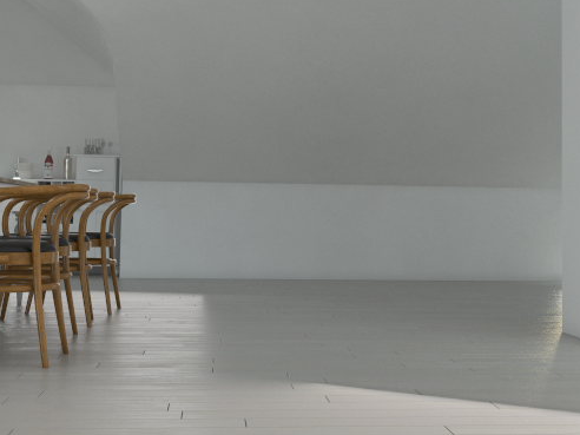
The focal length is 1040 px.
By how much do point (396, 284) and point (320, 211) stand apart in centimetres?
112

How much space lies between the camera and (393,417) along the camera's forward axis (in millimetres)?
3246

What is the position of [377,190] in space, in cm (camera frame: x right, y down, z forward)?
(85, -26, 1005)

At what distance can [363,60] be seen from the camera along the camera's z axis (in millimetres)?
8668

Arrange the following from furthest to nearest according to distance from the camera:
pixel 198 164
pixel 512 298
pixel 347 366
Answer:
pixel 198 164 > pixel 512 298 > pixel 347 366

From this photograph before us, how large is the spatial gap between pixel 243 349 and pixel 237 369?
2.02 ft

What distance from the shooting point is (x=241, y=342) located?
5.08 m

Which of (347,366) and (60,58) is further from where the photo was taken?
(60,58)

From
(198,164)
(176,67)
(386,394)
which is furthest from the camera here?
(198,164)

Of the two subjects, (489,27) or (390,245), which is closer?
(489,27)

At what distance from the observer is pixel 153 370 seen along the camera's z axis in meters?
4.16

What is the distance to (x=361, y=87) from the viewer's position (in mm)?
8940

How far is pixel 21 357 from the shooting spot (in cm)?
449

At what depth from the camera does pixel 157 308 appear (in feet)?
22.4

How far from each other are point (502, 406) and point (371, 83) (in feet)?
18.8

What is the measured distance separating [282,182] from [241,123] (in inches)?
36.9

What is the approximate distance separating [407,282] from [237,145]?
2.03 metres

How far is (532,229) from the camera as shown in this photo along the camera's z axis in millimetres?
10172

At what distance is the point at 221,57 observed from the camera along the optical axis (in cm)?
859

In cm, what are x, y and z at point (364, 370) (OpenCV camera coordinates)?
(30, 61, 421)

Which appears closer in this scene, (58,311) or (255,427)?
(255,427)

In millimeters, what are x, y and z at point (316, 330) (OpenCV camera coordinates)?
(144, 600, 5630)

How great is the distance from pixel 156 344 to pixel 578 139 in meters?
2.41
